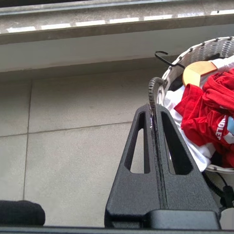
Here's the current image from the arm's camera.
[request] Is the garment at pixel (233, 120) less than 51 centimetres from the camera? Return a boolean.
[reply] true
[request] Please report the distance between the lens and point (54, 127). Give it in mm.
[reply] About 852 millimetres from the camera.
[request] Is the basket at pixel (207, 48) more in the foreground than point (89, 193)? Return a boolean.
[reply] true
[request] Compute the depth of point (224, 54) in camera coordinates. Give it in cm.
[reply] Its depth is about 58.3 centimetres.
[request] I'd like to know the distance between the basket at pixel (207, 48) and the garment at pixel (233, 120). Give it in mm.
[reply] I'd say 265 millimetres.
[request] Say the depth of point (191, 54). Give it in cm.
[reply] I'd say 55.4 centimetres.
